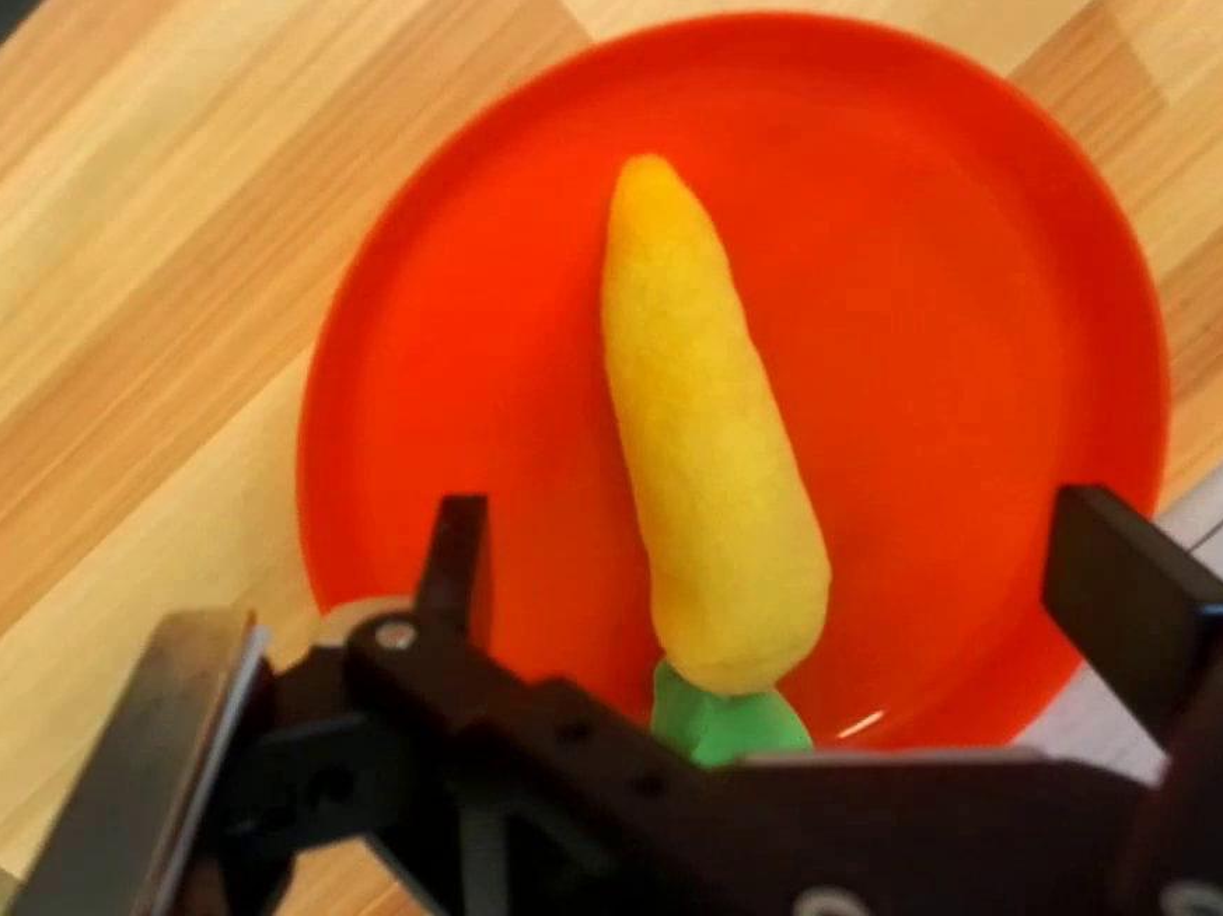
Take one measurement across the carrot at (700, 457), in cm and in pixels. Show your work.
Real span ≈ 3.3 cm
Edges: (626, 467), (790, 447)
Apparent span = √((790 - 626)² + (467 - 447)²) = 165 px
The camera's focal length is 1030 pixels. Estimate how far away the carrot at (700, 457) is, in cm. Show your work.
Depth = focal length × real span / apparent span = 1030 × 3.3 / 165 = 20.6 cm
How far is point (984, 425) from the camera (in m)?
0.238
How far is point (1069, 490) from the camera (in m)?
0.156
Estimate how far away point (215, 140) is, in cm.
20.2
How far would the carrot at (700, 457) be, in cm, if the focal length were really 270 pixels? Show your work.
Depth = focal length × real span / apparent span = 270 × 3.3 / 165 = 5.4 cm
